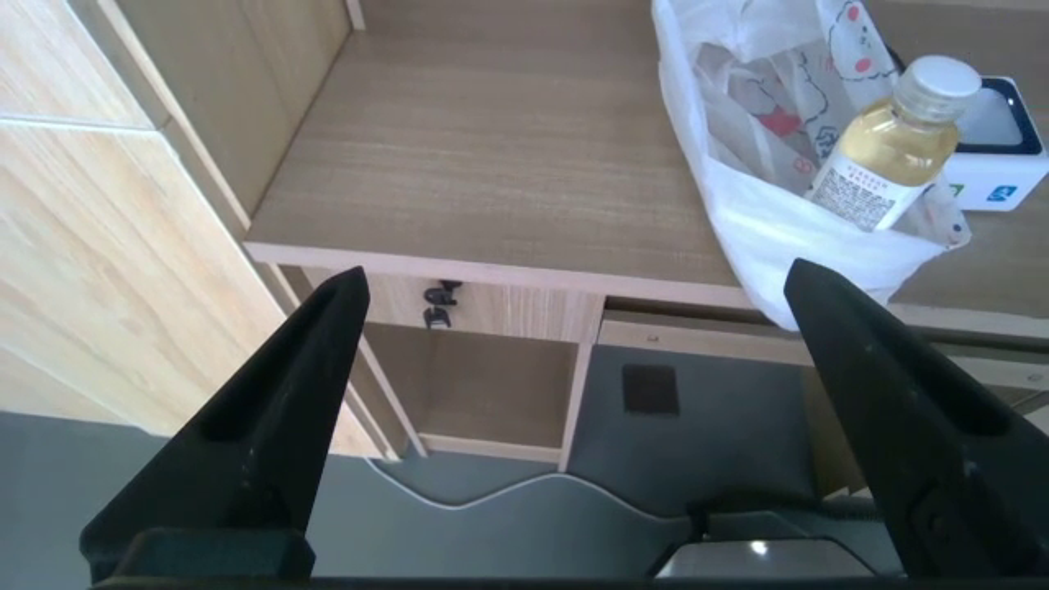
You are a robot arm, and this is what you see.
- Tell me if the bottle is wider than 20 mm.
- yep
